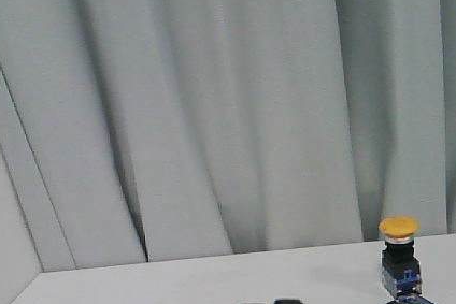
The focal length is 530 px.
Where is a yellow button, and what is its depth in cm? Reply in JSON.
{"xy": [398, 228], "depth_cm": 52.0}
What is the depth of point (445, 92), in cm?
61.9
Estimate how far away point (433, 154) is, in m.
0.625
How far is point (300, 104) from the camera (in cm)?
60.4
